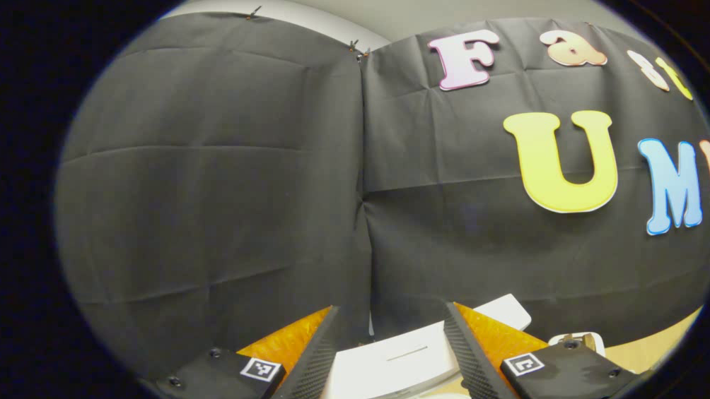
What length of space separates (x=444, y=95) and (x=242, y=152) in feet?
2.339

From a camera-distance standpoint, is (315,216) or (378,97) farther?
(378,97)

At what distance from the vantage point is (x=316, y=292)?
0.707 metres

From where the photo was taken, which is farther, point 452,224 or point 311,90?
point 311,90

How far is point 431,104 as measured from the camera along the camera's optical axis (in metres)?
0.733

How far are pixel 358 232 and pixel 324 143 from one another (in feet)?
1.332

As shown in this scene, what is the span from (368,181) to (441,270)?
47.0 centimetres

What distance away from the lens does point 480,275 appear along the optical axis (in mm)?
553

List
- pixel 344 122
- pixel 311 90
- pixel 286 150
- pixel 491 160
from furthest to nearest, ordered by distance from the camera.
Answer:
pixel 344 122, pixel 311 90, pixel 286 150, pixel 491 160

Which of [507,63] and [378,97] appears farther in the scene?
[378,97]

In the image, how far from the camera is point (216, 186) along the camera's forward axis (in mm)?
554

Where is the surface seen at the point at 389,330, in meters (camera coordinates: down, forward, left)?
(0.600, 0.763, -0.120)

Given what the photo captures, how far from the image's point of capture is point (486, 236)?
1.813ft

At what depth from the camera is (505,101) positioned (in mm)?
532

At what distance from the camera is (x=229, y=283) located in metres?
0.537

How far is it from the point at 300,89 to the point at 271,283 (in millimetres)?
787

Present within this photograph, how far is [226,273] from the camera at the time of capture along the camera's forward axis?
53.8 cm

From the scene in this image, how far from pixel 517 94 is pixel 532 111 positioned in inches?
3.53

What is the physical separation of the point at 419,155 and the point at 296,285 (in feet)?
2.124

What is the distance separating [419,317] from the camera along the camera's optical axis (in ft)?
2.218

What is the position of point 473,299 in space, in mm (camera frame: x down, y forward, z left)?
(349, 559, -355)

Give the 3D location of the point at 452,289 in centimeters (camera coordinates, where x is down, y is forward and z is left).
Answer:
(32.0, 60.5, -30.0)

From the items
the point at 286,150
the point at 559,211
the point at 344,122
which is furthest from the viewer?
the point at 344,122
